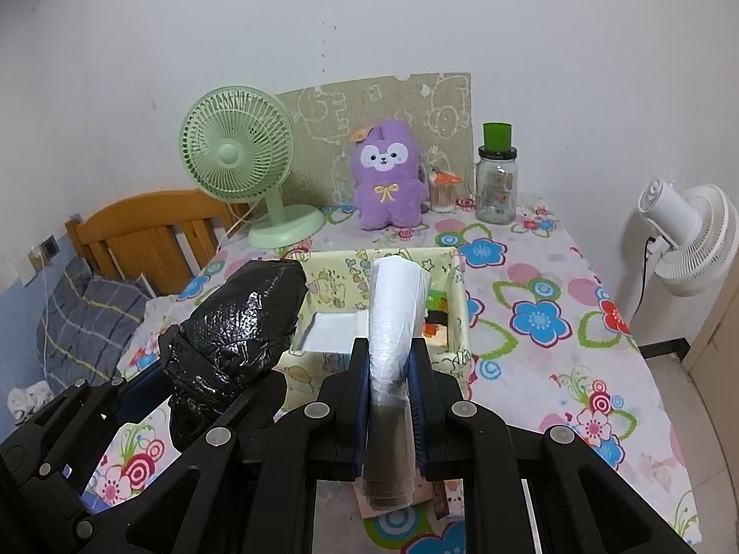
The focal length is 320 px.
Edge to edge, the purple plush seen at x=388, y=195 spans 12.4cm.
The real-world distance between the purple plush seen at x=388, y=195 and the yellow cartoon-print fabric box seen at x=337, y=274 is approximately 25.8cm.
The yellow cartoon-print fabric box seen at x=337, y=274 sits 36.4cm from the camera.
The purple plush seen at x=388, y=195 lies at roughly 57.2cm from the camera.
